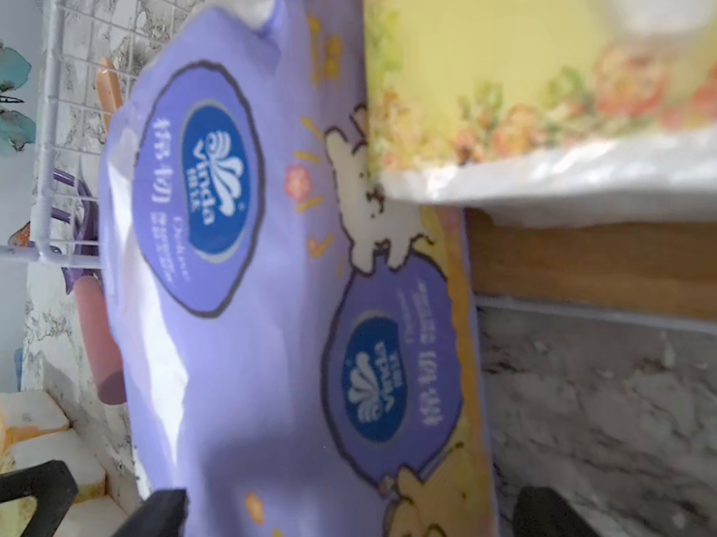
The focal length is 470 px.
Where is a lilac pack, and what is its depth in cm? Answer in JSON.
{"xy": [290, 294], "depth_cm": 8.0}
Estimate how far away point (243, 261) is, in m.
0.084
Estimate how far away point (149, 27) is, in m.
0.303
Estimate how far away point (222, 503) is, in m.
0.089
